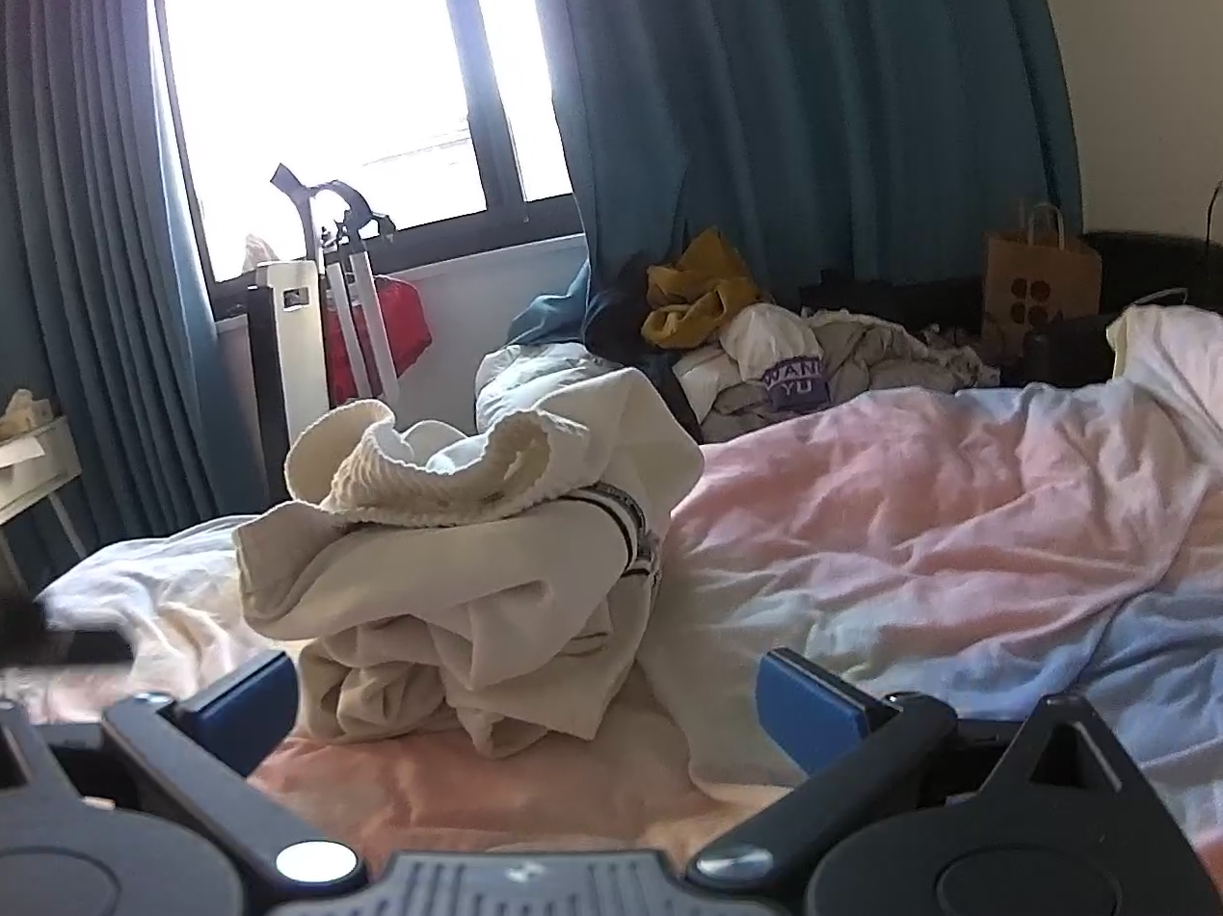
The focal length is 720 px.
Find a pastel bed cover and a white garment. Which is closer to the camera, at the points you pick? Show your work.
Pastel bed cover: at (990, 552), depth ≈ 42.2 cm
White garment: at (503, 630), depth ≈ 33.5 cm
Compare the depths: 33.5 < 42.2
Closer: white garment
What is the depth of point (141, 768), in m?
0.069
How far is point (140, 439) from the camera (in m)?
1.732
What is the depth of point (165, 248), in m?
1.567
